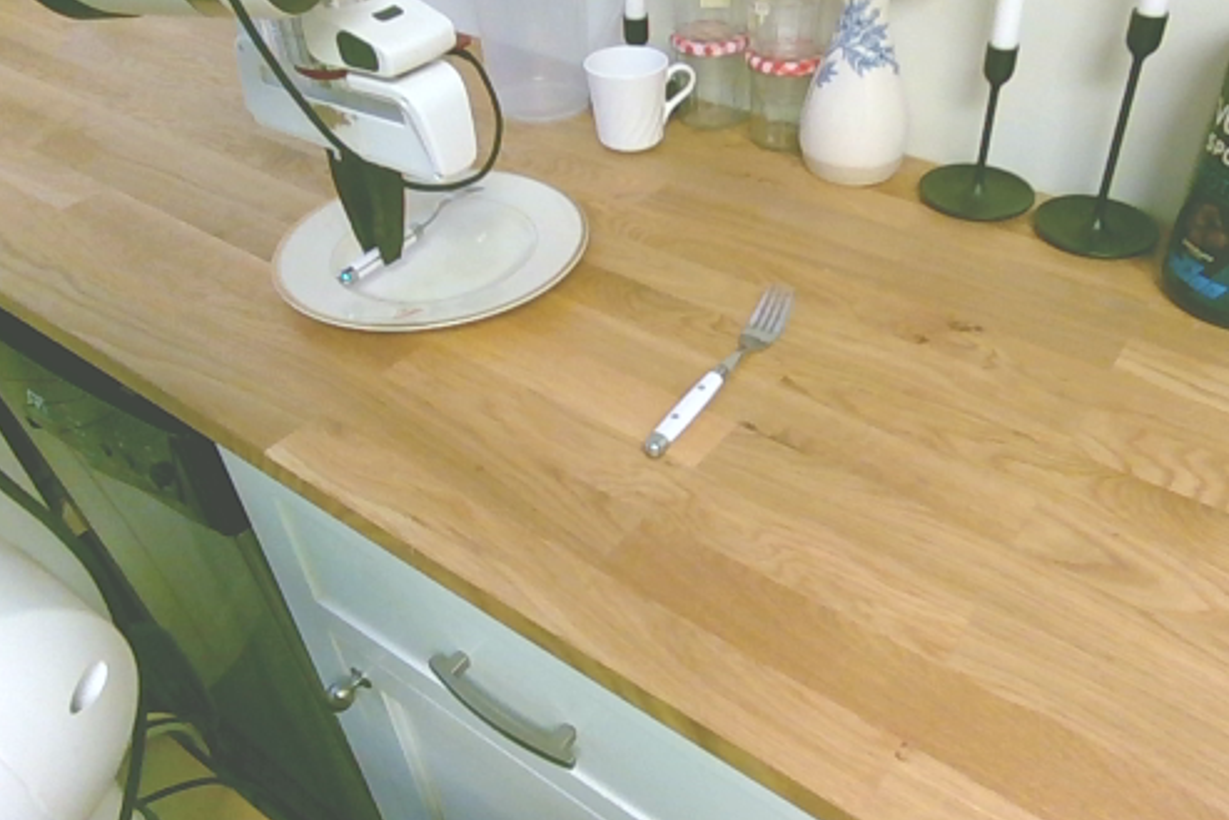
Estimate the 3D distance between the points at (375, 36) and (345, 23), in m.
0.02
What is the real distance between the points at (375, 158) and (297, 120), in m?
0.07
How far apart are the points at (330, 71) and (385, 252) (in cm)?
15.4
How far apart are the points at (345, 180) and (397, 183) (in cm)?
4.0
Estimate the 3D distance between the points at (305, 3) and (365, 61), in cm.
7.4
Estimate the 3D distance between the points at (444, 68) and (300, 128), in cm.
14.2
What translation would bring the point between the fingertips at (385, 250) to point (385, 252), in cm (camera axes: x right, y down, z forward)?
0.6, 0.4, -1.8
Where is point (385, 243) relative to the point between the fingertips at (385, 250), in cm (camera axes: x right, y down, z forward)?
0.8, -0.3, -2.3
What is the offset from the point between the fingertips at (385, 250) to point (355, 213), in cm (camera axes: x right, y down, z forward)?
-1.4, -2.6, -2.7
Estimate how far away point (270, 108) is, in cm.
72.2
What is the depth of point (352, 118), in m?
0.68
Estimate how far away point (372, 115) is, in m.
0.67
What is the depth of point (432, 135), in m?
0.65
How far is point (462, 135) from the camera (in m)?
0.67
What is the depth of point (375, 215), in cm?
74.1
